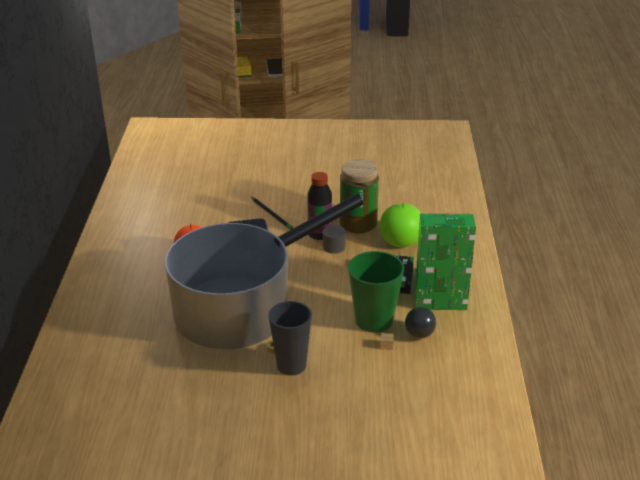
Give an estimate of the distance between the pot near (233,271) and the box near (444,260). Answer in m. No need to be exact. Digits only.
=> 0.4
nearer the camera? the box near (444,260) or pixel (614,25)
=> box near (444,260)
Of pixel (581,397) and the cup near (375,296), which is a longer way from the camera?
=> pixel (581,397)
Camera distance of the pot near (233,271) in m? No need to be exact. Digits only.
=> 1.7
Tell me the distance from the camera to the bottle near (318,200). Answer in m. No need to be exact. Digits only.
=> 1.7
